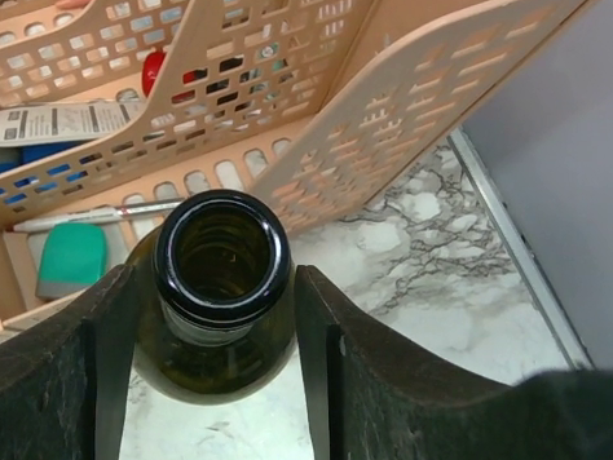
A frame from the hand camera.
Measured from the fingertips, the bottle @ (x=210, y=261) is 1.8 cm away.
